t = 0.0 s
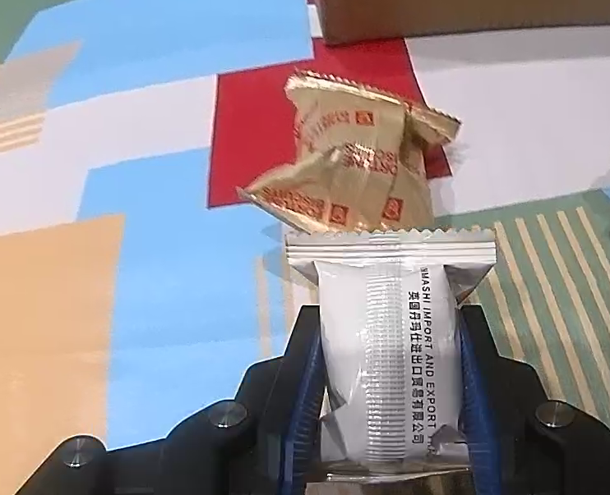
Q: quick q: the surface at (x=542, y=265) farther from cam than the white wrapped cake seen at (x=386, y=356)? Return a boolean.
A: true
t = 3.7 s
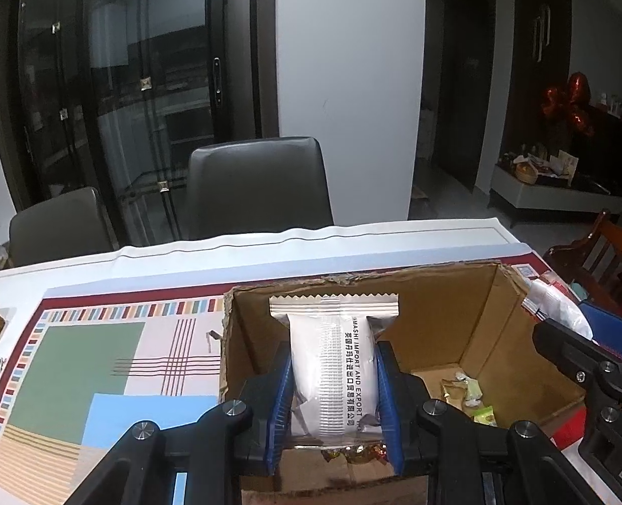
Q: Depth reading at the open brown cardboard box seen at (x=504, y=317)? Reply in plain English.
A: It's about 23.4 cm away.
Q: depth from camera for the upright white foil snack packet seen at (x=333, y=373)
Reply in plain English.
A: Looks like 9.2 cm.
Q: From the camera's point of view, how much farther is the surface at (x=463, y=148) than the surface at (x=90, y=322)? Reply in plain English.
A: By about 226.0 cm.
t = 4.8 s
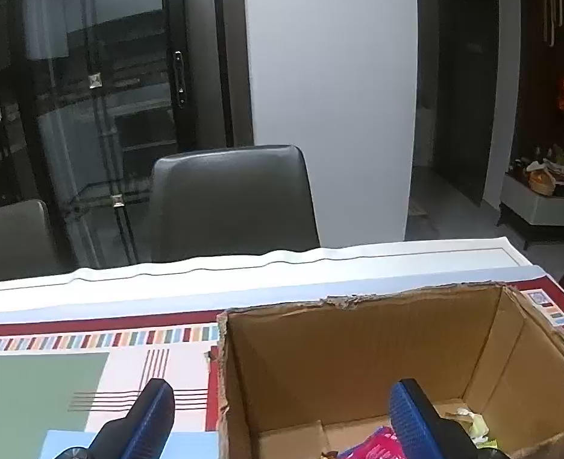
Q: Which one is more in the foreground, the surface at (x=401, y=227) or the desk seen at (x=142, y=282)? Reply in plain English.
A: Going with the desk seen at (x=142, y=282).
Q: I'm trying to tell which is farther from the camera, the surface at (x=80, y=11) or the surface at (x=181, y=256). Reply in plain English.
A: The farther one is the surface at (x=80, y=11).
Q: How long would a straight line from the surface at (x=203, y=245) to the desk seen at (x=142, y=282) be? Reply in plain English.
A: Close to 29.5 cm.
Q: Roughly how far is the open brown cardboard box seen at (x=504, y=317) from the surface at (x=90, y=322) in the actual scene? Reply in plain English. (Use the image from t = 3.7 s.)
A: Estimated: 55.2 cm.
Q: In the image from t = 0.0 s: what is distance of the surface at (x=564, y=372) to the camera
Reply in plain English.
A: Looks like 13.9 cm.
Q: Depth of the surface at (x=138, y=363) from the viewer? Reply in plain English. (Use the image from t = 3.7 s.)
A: I'd say 33.2 cm.
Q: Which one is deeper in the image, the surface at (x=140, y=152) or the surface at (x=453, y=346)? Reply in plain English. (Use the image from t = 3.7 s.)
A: Farther: the surface at (x=140, y=152)
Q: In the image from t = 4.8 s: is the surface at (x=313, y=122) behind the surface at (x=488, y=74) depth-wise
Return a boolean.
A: false
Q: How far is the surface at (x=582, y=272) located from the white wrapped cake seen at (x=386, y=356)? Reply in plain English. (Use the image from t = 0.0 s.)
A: About 10.1 cm.
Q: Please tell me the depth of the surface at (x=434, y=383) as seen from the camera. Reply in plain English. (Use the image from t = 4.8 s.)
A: The camera is 30.3 cm from the surface at (x=434, y=383).
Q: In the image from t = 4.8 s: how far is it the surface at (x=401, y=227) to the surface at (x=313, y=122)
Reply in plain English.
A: Around 56.2 cm, point to point.
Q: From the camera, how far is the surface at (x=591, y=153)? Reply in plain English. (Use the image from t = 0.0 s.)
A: Around 18.5 cm.
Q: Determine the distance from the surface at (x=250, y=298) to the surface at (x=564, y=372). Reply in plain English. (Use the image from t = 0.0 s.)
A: Straight line: 10.5 cm.
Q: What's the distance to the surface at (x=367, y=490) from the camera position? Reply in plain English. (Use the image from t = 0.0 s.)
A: I'd say 13.0 cm.
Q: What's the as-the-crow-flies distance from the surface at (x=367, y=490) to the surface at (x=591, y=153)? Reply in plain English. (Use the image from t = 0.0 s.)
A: It's about 15.9 cm.
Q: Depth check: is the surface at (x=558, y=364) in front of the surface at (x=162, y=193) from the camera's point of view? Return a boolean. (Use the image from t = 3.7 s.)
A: true
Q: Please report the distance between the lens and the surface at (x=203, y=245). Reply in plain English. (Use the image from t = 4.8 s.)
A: Close to 84.9 cm.
